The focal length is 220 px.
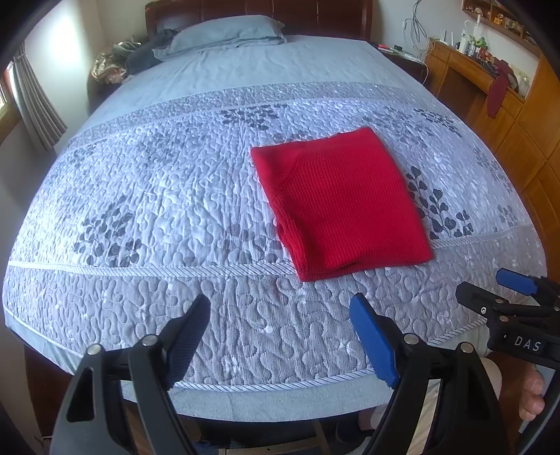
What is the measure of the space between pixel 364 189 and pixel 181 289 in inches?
11.82

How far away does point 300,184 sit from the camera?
306 millimetres

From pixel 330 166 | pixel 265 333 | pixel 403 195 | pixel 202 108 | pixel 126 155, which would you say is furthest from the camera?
pixel 202 108

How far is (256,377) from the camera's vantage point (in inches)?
8.69

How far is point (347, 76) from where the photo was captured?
2.040 feet

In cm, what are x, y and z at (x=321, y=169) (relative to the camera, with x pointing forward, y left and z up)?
(31.7, -6.6, 10.6)

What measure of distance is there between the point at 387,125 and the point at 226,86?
1.815ft

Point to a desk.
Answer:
(490, 91)

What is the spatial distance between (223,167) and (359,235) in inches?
11.39

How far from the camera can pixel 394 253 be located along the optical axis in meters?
0.262

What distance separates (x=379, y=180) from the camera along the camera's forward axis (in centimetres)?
29.7

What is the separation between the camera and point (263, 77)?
2.067ft

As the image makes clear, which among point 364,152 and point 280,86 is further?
point 280,86

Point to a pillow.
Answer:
(224, 33)

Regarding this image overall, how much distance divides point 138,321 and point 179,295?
7.7 centimetres

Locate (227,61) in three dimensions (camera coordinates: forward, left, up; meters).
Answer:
(0.756, 0.251, 0.857)

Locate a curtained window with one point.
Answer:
(31, 98)

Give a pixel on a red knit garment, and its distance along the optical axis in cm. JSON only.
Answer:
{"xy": [345, 205], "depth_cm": 29.0}

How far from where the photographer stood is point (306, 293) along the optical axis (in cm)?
26.7

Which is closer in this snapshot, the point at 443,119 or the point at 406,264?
the point at 406,264

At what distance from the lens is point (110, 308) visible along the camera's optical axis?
0.805 feet

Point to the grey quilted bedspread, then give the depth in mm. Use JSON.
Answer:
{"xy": [157, 195], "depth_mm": 365}
